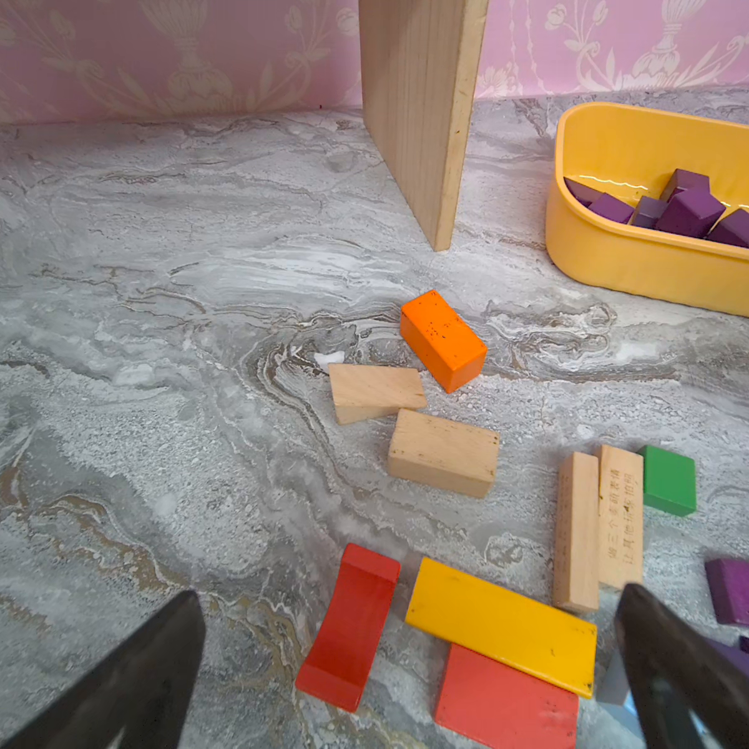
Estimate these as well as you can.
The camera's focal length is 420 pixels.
**Question:** Dragging a cursor across the photo from the right edge to the left edge, which would it pass first, the red block near column 335, row 672 or the yellow block near column 464, row 610?
A. the yellow block B. the red block
**Answer:** A

**Question:** Hauling the red block near column 335, row 672 over to the yellow block near column 464, row 610, which side of the red block near column 335, row 672 is the leading side, left or right?
A. right B. left
**Answer:** A

**Question:** If this photo were converted to a disparity image with closer points shown lighter, which would be lighter, the orange block near column 435, row 331 or the red block near column 335, row 672?
A. the red block B. the orange block
**Answer:** A

**Question:** If pixel size alone were used to judge real size, would that method overestimate or underestimate the red block near column 335, row 672 relative to the orange block near column 435, row 331?
A. underestimate B. overestimate
**Answer:** B

